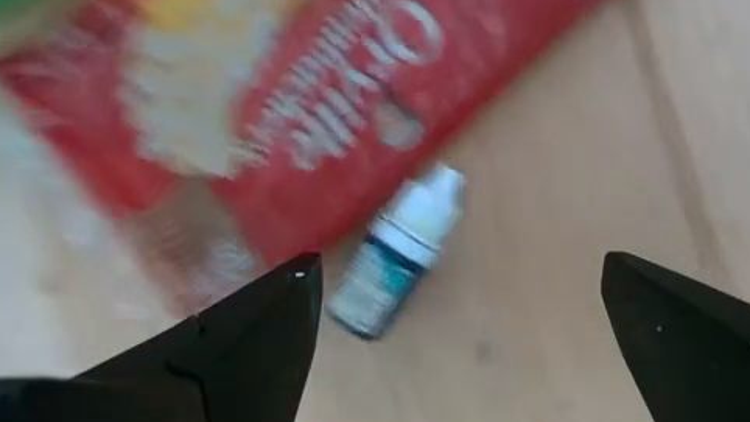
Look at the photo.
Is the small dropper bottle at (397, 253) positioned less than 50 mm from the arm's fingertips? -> yes
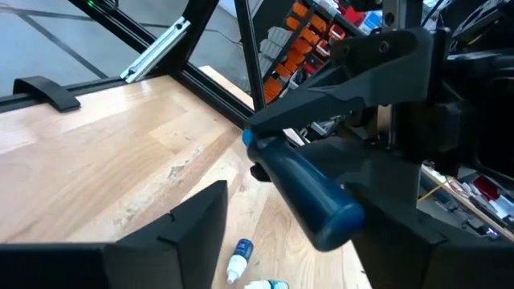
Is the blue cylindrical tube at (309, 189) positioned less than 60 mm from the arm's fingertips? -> yes
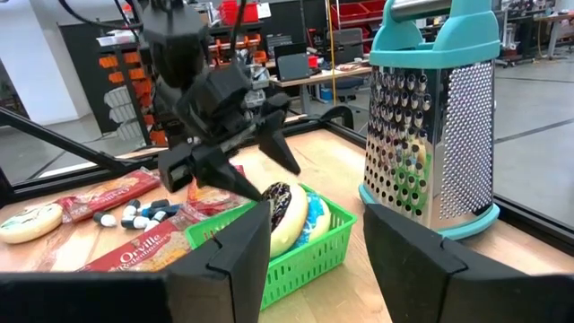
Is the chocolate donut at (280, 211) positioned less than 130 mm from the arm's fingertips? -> no
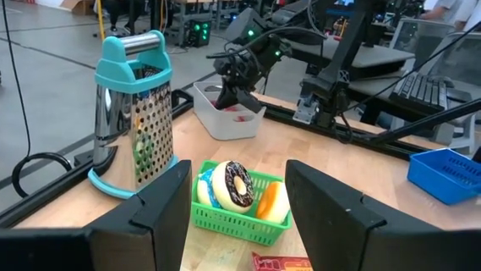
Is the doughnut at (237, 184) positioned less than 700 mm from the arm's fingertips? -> yes
